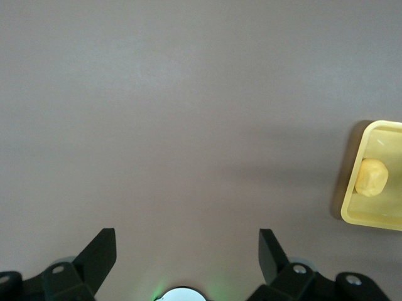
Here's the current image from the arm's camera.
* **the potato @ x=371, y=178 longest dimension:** 9 centimetres
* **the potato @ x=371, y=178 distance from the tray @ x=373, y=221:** 13 centimetres
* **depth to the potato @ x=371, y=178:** 57 centimetres
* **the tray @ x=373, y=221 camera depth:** 62 centimetres
